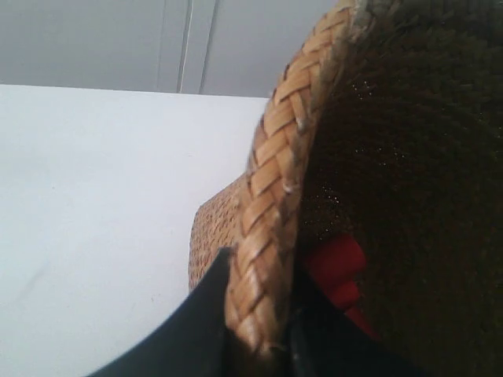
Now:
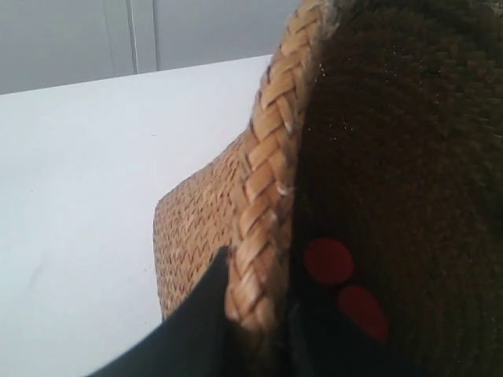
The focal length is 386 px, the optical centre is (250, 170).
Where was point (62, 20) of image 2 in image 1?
[120, 28]
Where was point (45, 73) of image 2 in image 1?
[90, 76]
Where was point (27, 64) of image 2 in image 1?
[76, 64]
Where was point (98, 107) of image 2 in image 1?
[138, 116]
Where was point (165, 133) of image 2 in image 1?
[199, 156]
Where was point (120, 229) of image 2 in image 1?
[134, 246]
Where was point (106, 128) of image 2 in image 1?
[141, 138]
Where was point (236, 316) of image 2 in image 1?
moved
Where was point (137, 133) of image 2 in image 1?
[171, 149]
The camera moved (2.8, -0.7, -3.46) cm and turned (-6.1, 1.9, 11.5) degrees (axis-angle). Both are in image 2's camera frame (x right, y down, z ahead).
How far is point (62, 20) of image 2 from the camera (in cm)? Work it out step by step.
In image 1: (120, 28)
Lens distortion: small
Corrected for the turn = (120, 28) rotated by (6.1, -1.9, -11.5) degrees = (68, 10)
Shift in y = 10 − 20 = -10 px
Pixels from centre = 10 − 170 = -160 px
Depth = (focal length × move down − pixels from centre × move ahead) / shift = (386 × (-0.7) − (-160) × (-3.46)) / (-10) = (-270.2 − 553.6) / (-10) = -823.8 / (-10) = 82.4 cm
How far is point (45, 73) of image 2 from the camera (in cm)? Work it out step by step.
In image 1: (90, 76)
Lens distortion: small
Corrected for the turn = (90, 76) rotated by (6.1, -1.9, -11.5) degrees = (50, 67)
Shift in y = 67 − 73 = -6 px, too small to triangulate
Estimated depth ≈ 88.0 cm
